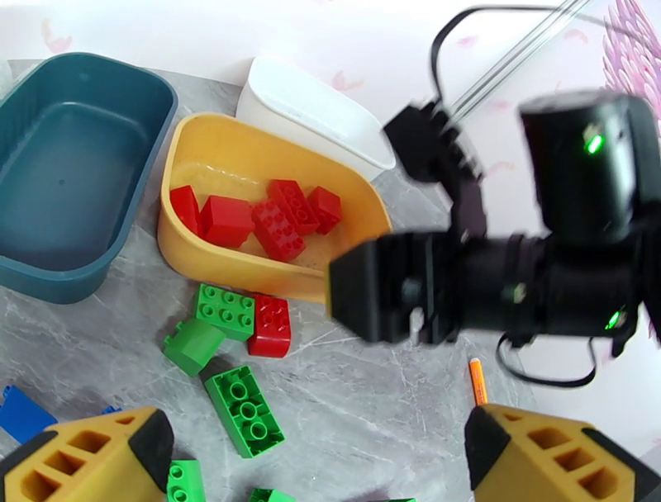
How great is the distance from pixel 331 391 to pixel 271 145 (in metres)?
0.252

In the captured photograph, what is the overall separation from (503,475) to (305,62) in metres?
0.564

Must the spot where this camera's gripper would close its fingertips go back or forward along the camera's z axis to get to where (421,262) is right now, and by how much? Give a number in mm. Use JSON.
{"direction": "forward", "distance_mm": 83}

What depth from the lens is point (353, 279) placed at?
0.651ft

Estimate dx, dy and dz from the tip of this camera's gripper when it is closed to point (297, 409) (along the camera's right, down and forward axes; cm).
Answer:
(-2.2, 7.7, 17.9)

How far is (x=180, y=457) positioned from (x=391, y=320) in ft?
0.557

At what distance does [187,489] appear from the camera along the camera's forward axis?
0.162m

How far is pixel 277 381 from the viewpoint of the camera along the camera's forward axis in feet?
0.899

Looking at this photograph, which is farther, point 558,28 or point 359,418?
point 558,28

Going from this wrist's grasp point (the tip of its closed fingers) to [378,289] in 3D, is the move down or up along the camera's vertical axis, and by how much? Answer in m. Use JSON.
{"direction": "up", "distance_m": 0.032}

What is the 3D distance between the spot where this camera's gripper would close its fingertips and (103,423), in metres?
0.064

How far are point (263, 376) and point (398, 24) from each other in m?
0.552

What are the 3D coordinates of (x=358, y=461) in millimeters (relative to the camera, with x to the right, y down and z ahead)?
(34, 182, 272)

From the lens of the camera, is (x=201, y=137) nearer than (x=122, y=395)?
No

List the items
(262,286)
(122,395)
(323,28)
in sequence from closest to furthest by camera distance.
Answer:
(122,395)
(262,286)
(323,28)

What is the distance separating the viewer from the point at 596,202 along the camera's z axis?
106 millimetres

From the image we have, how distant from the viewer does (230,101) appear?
44.5cm

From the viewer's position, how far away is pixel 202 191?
32.8 centimetres

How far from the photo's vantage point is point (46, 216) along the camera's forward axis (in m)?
0.211

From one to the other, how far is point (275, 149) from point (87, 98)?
0.225 metres

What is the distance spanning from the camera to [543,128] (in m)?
0.113

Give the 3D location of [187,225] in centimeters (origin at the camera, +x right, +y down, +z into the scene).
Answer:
(-10.5, -2.7, 26.0)

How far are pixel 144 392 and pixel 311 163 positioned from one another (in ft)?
0.943

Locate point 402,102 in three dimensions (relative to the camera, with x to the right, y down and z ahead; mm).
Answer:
(170, -324, 651)

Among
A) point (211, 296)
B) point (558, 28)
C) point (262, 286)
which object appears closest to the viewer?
point (211, 296)

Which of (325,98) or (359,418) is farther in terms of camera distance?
(325,98)

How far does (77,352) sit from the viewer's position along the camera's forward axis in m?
0.187
